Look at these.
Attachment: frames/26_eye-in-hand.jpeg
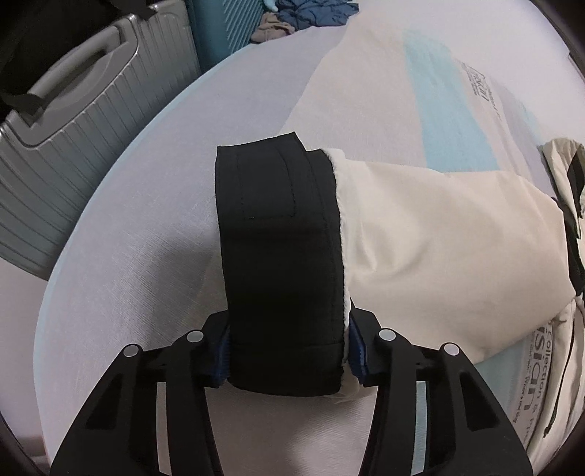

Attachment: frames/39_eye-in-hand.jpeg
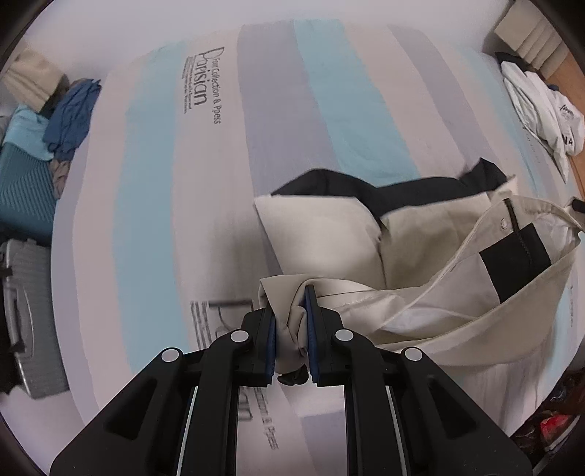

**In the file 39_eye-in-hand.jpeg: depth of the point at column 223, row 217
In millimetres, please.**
298 mm.

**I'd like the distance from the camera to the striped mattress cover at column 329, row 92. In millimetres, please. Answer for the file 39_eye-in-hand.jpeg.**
338 mm.

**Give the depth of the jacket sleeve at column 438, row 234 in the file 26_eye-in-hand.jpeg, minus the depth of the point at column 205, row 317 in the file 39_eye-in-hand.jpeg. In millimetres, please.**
-112 mm.

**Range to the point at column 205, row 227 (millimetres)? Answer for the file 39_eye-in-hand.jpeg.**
295 mm.

